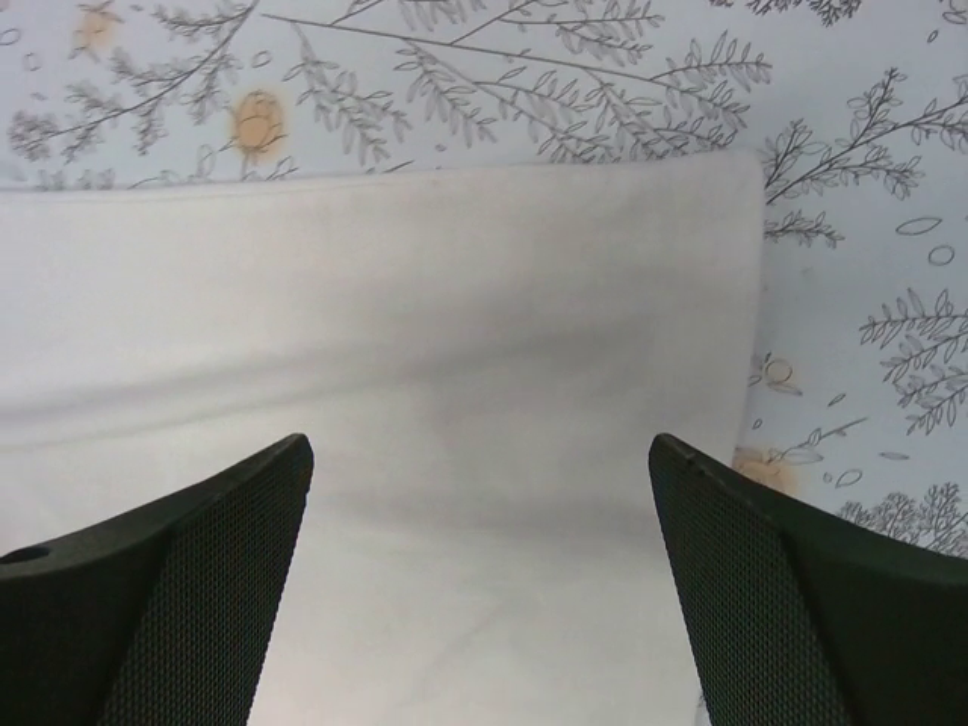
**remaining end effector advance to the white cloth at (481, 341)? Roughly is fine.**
Approximately 6 centimeters.

